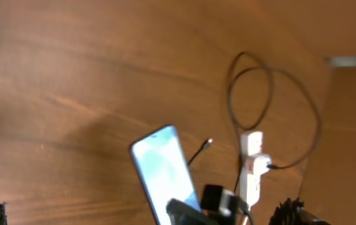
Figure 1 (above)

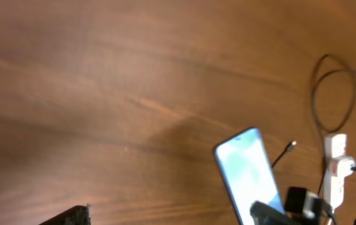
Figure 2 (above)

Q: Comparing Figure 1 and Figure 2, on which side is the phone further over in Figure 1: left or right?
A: left
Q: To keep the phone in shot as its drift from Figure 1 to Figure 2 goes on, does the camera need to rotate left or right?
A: right
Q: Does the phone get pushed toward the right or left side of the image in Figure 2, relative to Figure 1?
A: right
